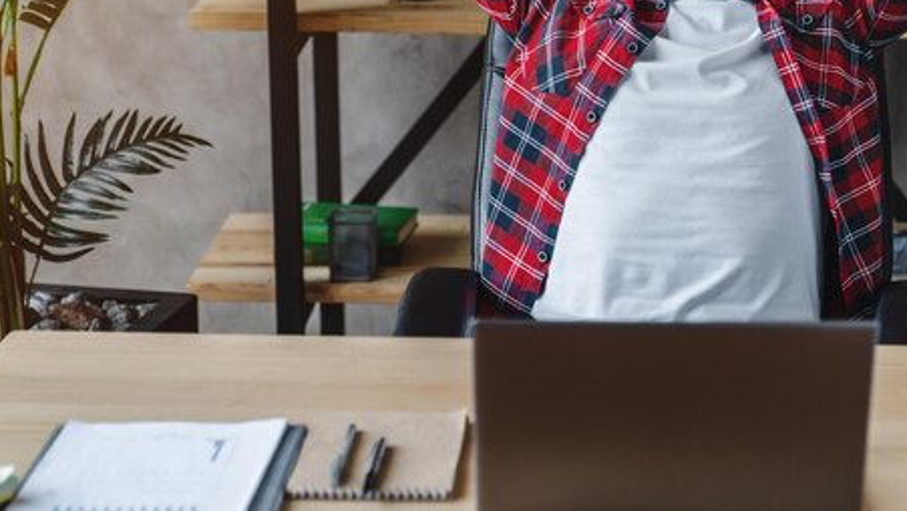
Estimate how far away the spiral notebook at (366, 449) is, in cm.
160.5
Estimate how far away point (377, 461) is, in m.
1.576
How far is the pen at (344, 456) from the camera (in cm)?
158.4
